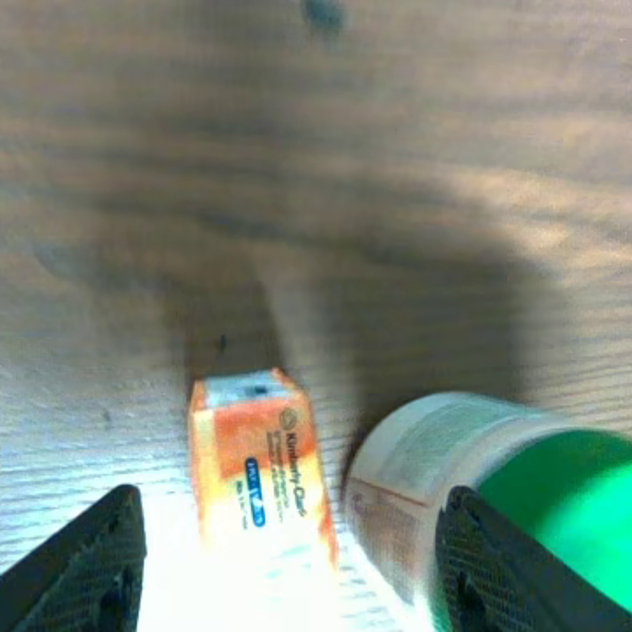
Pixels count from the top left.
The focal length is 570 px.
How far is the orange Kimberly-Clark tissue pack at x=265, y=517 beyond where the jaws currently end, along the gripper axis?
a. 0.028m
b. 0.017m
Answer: b
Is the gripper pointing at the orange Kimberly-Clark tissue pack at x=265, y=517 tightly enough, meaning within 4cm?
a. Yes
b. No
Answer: a
